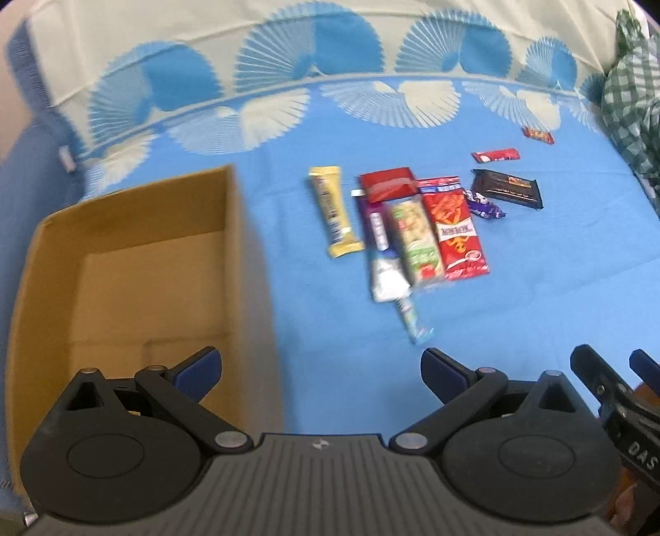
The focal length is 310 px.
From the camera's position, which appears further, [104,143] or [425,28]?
[104,143]

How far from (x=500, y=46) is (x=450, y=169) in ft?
1.17

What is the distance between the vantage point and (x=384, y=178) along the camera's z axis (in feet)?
1.31

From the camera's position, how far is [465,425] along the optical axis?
0.07 m

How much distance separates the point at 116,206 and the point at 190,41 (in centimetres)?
31.9

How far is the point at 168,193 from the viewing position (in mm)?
292

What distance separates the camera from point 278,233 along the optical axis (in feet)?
1.26

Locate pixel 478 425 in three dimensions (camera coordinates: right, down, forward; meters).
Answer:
(0.037, 0.036, 0.061)

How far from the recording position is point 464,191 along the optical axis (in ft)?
1.23

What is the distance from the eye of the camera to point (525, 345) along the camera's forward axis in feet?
0.99

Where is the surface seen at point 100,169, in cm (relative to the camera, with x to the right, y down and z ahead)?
(-44.8, -21.3, 46.6)

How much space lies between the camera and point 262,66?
1.430 feet

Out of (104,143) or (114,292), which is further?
(104,143)

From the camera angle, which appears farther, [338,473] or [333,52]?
[333,52]

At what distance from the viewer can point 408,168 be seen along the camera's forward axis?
407 millimetres

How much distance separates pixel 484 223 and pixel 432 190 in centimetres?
8.6

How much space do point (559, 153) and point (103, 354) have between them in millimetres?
806

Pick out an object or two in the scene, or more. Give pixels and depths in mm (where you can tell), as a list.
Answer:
- cloth [536,297]: 324 mm
- box [235,248]
- snacks [413,222]: 351 mm
